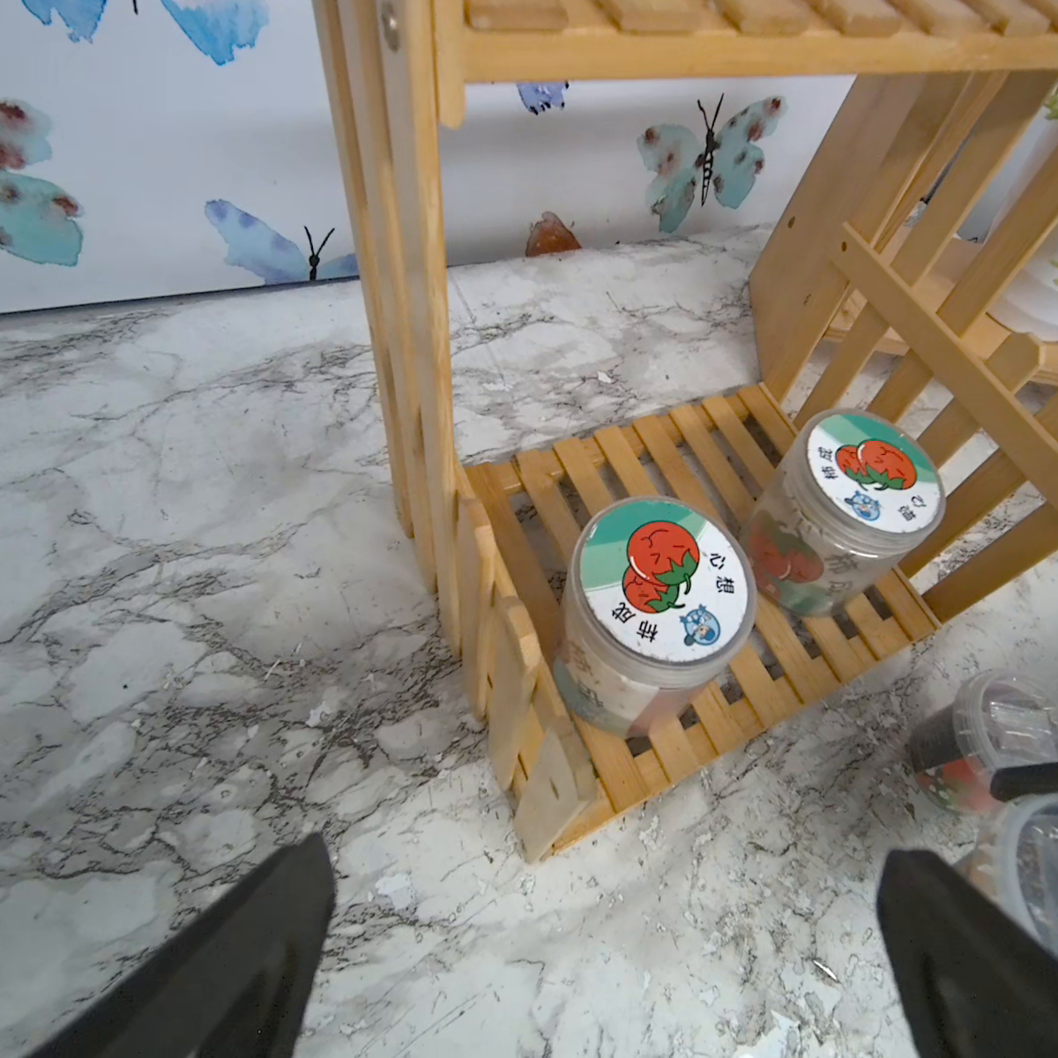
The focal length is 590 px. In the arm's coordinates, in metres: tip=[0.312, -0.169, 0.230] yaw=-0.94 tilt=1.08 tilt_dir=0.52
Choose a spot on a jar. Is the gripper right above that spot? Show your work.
Jar: pixel (657, 607)
Where the gripper would land: (512, 942)
Error right in the image ≈ 0.044 m
Error up in the image ≈ 0.106 m
Image right, in the arm's axes = (cos(yaw), sin(yaw)) = (cos(-0.94), sin(-0.94)) = (0.590, -0.808)
Image up, in the arm's axes = (-sin(yaw), cos(yaw)) = (0.808, 0.590)
Move = error right · image right + error up · image up = 0.044 · (0.590, -0.808) + 0.106 · (0.808, 0.590) = (0.112, 0.027) m
Goal = tip + move = (0.312, -0.169) + (0.112, 0.027) = (0.424, -0.142) m
Distance to move = √(0.112² + 0.027²) = 0.115 m
Lined up (within 0.02 m)? 0.115 ≥ 0.02, so no
